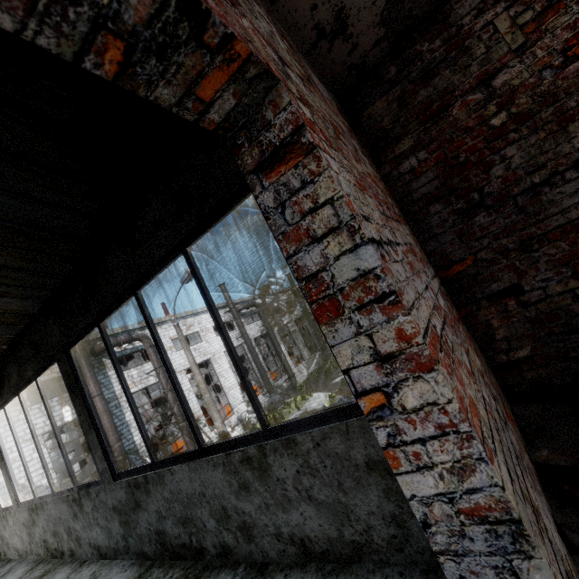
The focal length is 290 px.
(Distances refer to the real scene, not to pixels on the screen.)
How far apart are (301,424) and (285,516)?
2.26 ft

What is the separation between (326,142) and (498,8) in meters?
2.37

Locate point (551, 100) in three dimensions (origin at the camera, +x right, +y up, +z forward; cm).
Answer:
(194, 140, 215)

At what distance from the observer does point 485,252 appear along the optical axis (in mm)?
2455

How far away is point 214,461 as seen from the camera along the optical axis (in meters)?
2.21

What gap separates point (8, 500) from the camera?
12.8 metres

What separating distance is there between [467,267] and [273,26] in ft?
7.43

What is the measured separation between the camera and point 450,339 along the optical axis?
1.40 m

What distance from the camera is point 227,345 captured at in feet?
6.64

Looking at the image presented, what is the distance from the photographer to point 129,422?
58.6ft

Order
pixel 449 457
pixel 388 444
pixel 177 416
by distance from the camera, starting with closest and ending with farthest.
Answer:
pixel 449 457
pixel 388 444
pixel 177 416

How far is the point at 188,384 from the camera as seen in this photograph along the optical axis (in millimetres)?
22109

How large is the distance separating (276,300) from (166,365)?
34.6 meters

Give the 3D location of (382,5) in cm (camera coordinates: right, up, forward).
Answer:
(68, 208, 212)

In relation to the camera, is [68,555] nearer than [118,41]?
No

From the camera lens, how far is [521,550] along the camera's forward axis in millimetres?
847

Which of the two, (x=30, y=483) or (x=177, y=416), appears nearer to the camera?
(x=30, y=483)

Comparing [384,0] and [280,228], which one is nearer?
[280,228]

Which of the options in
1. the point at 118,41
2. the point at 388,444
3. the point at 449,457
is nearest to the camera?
the point at 118,41

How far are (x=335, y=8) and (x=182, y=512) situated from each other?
4058 mm

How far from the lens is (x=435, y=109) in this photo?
8.21 feet

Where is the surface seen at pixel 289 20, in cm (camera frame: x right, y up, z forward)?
(0, 177, 191)

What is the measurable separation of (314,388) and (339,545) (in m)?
26.3
